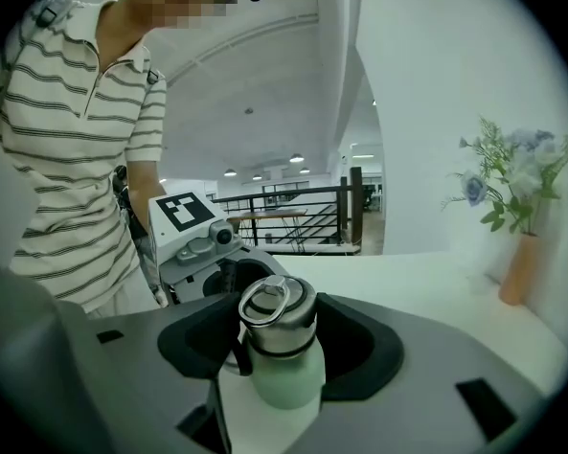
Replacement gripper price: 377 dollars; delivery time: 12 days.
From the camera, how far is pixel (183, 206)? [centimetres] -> Around 13.6cm
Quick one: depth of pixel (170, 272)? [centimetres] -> Around 10.9cm
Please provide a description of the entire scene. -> A gripper is positioned around a pale green bottle with a metallic top on a white surface, and a vase of flowers stands to the right. On the left, a person in a striped shirt is beside another device bearing a black-and-white square marker. Behind them is an indoor space with a dark railing and ceiling lights.
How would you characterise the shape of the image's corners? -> Dark and rounded, as with a wide-angle lens.
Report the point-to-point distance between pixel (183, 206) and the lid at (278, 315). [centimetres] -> Around 14.3cm
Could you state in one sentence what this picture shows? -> The picture shows a close view of a gripper around a green bottle on a white surface, with a person and a vase of flowers nearby.
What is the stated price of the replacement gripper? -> The stated price is 377 dollars.
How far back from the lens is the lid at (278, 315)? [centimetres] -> Around 7.2cm
